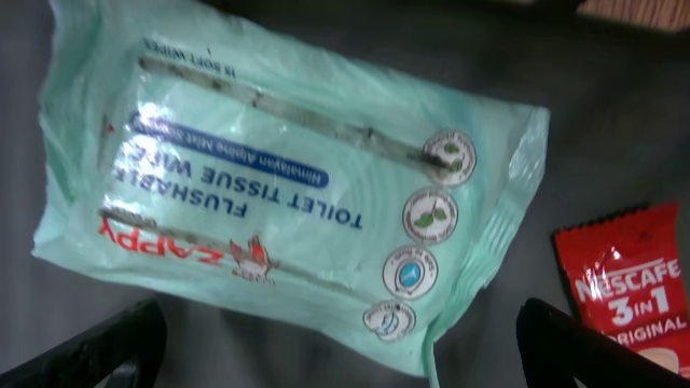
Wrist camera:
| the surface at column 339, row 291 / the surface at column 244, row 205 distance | 3.2 centimeters |
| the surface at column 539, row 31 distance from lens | 9.8 centimeters |
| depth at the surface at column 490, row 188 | 9.0 centimeters |
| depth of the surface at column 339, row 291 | 9.0 centimeters |
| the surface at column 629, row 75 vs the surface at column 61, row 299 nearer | the surface at column 629, row 75 |
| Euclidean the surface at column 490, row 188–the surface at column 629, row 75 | 5.5 centimeters |
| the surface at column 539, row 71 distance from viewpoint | 10.1 centimeters |
